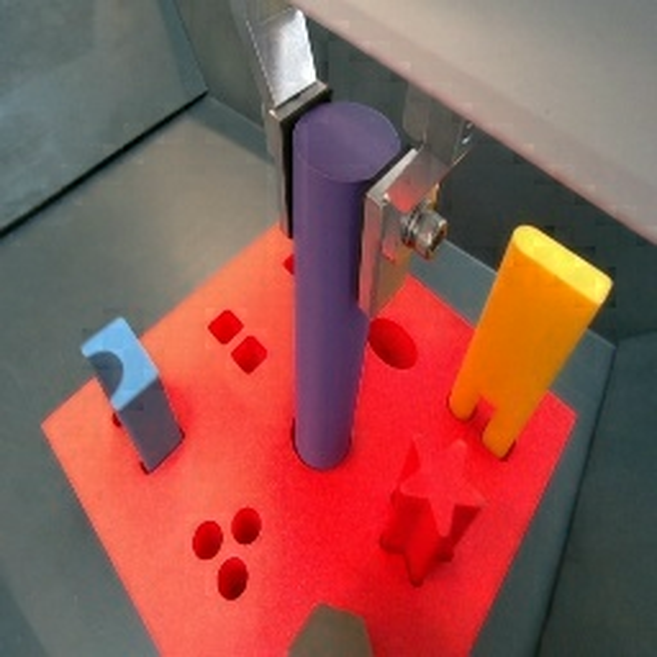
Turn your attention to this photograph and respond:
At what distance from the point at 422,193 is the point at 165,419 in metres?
0.161

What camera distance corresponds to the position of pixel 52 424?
234 millimetres

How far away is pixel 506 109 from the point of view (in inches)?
2.62

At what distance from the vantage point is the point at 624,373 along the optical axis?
1.004ft

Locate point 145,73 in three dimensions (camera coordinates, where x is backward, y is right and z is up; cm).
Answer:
(-46.4, -20.6, 22.4)

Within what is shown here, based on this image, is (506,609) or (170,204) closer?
(506,609)

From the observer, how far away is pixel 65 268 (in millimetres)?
361

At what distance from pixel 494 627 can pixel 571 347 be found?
14.0cm

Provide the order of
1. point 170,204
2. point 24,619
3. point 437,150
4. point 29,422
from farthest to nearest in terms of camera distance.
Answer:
point 170,204
point 29,422
point 24,619
point 437,150

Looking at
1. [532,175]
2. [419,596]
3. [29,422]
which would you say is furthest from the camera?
[532,175]

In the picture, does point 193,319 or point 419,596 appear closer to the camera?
point 419,596

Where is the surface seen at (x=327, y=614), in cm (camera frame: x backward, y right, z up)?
(-14.5, 0.2, -7.9)

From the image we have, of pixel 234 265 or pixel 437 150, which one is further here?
pixel 234 265

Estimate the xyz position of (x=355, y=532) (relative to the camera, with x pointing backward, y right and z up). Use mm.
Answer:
(-209, 18, -80)

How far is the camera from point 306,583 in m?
0.197

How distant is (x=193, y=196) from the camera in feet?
1.358

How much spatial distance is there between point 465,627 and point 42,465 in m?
0.277

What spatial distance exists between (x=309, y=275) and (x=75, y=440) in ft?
0.565

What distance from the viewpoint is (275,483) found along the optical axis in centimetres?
22.0

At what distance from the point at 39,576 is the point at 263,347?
0.170 meters

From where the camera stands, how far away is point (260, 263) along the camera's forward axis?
11.84 inches

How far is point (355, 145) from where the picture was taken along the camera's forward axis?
0.412ft

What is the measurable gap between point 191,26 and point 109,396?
1.353ft
